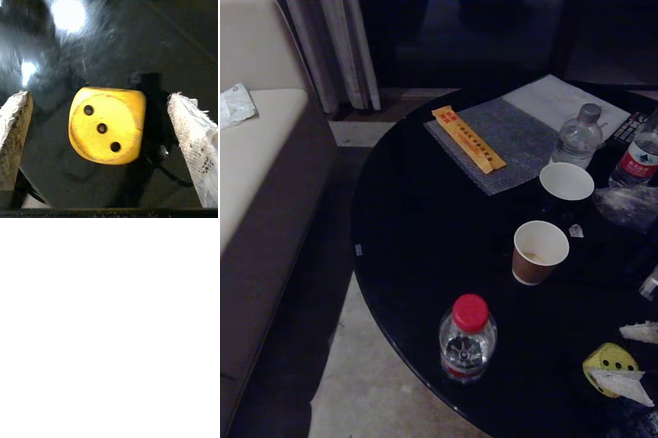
Prompt: Next, the distance between point (48, 57) and the die at (107, 125).
Response: About 4.2 inches

Prompt: Estimate the distance from the camera to the die at (107, 125).
Response: About 4.8 inches

Prompt: Looking at this photo, what's the depth of point (67, 165)?
Response: About 7.5 inches

Prompt: Which object has the greater depth, point (207, 107) or point (106, 111)?
Response: Point (207, 107)

Prompt: From the camera's point of view, is point (48, 57) more than 4 inches away?
Response: Yes

Prompt: For this image, determine the depth of point (140, 66).
Response: About 6.8 inches

Prompt: Quick one: depth of point (33, 85)?
Response: About 7.5 inches

